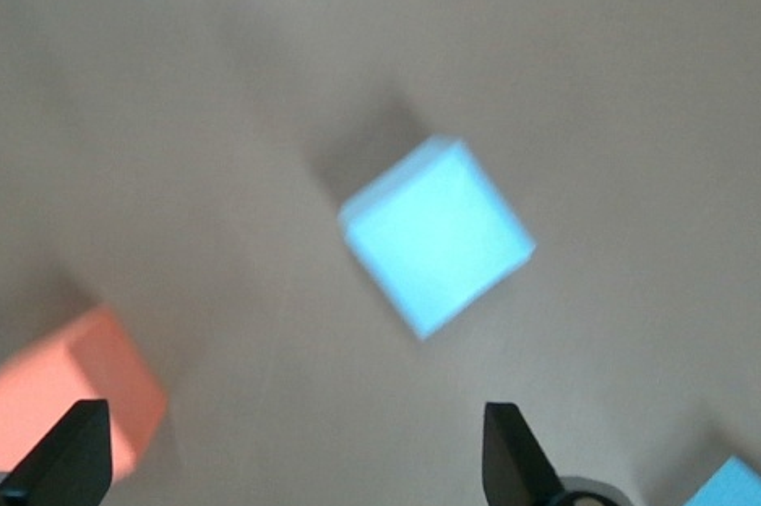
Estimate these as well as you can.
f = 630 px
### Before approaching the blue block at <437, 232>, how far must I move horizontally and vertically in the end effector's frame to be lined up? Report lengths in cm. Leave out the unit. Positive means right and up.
[5.3, 3.9]

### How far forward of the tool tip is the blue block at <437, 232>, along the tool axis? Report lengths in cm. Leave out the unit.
11.0

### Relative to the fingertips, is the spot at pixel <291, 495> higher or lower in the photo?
lower

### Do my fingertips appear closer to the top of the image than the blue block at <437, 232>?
no

